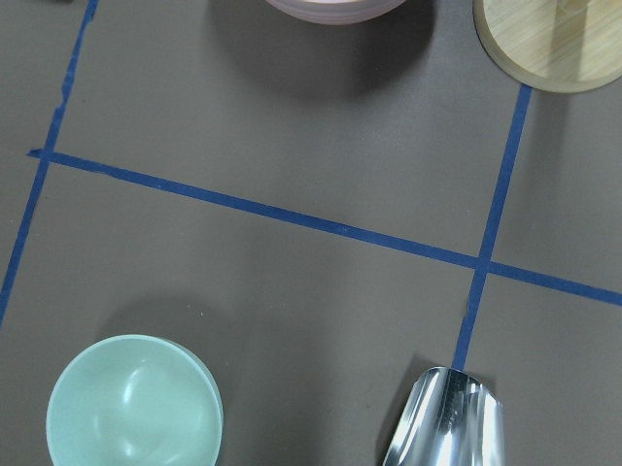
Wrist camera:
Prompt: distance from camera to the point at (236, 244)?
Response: The camera is 39.4 centimeters from the point at (236, 244).

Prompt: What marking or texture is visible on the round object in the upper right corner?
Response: It shows a light wood grain on its surface.

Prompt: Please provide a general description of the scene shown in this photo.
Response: The photo looks down on a dark grey surface divided by strips of blue tape. A pale green round item lies at the lower left and a shiny metallic object at the lower right. A round, light wooden item and part of a pale pinkish round object are visible along the top edge.

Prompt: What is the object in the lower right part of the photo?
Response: It is a shiny, silver-coloured metallic object with a curved surface, only partly in view.

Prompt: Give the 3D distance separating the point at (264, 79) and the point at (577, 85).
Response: Roughly 26.7 centimeters in a straight line.

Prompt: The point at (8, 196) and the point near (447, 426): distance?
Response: About 43.3 centimeters apart.

